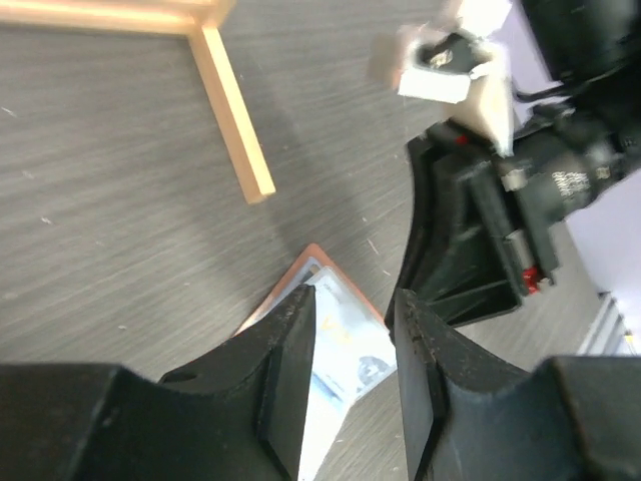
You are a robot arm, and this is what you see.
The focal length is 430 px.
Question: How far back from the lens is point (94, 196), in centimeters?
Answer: 26.1 cm

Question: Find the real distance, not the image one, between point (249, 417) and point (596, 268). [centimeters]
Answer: 70.7 cm

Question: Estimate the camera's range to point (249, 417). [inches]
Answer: 2.7 in

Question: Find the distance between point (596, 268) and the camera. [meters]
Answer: 0.626 m

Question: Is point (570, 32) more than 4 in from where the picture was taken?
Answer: Yep

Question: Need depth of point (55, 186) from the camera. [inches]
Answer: 9.9 in

